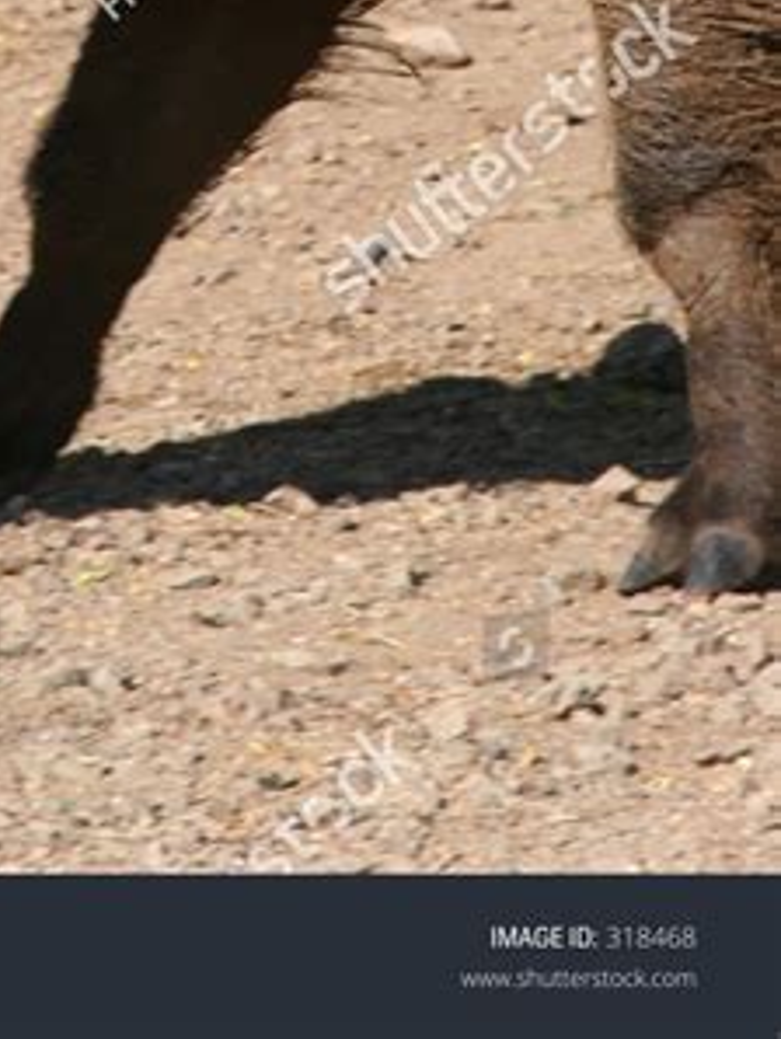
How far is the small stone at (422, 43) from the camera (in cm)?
1115.2
